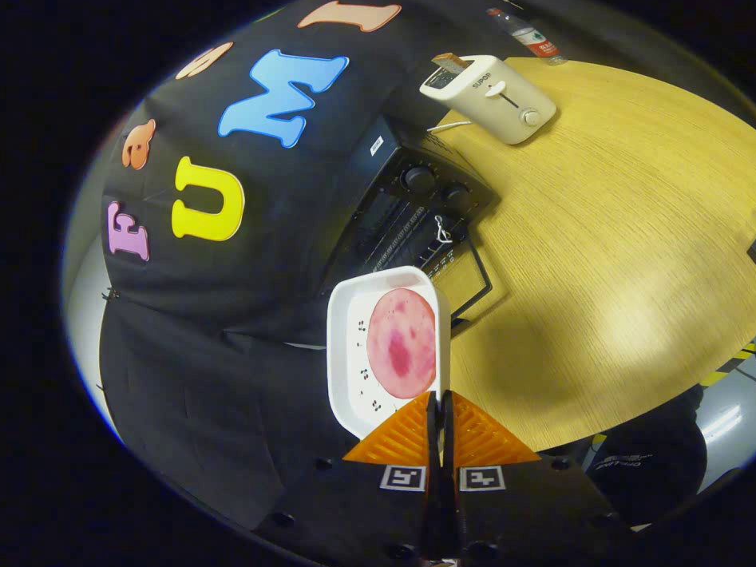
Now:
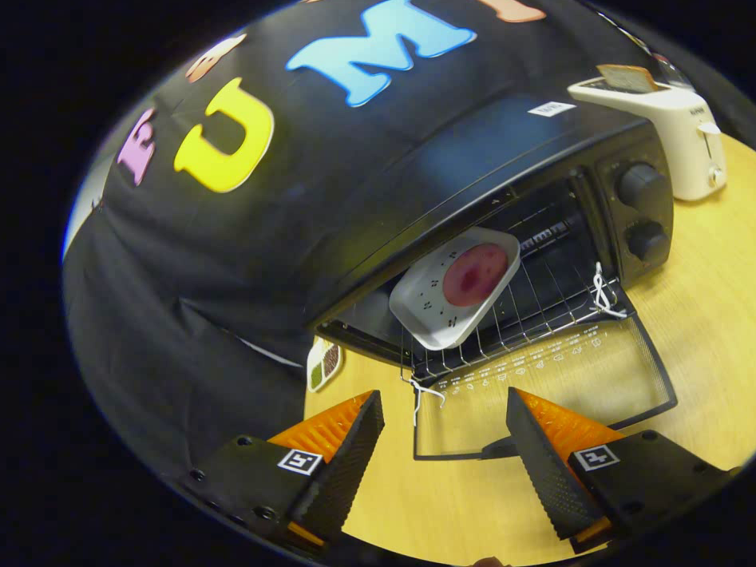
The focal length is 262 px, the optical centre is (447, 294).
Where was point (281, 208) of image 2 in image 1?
[274, 233]
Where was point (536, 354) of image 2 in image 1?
[443, 276]
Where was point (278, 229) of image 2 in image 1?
[279, 248]
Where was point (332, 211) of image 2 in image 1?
[311, 223]
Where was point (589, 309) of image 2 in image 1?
[449, 242]
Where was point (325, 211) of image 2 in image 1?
[306, 225]
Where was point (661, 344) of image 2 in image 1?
[505, 251]
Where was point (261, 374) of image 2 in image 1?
[306, 358]
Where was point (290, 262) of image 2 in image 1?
[297, 268]
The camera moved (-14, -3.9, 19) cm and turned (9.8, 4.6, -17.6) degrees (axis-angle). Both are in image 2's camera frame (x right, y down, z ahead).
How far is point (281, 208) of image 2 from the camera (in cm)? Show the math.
In image 1: (274, 233)
Lens distortion: too large to triangulate
Depth: about 51.4 cm
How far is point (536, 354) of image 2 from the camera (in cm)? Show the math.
In image 1: (443, 276)
Lens distortion: too large to triangulate
Depth: about 26.5 cm
